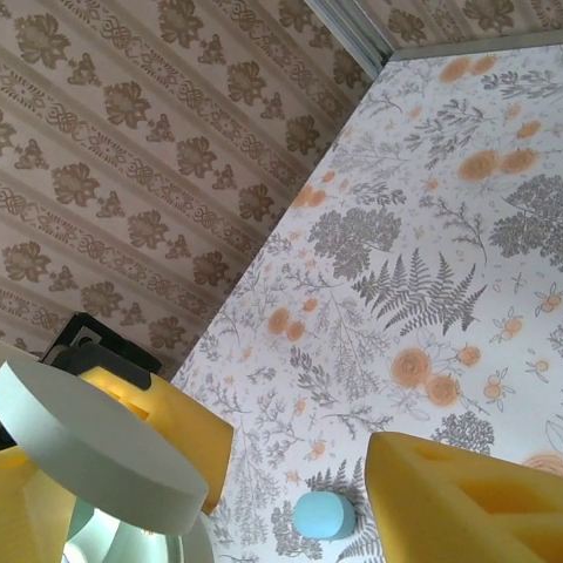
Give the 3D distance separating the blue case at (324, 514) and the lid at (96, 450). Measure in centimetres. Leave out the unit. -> 42.1
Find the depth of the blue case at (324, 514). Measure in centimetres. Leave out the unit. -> 42.5
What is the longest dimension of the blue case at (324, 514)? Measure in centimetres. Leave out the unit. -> 6.0
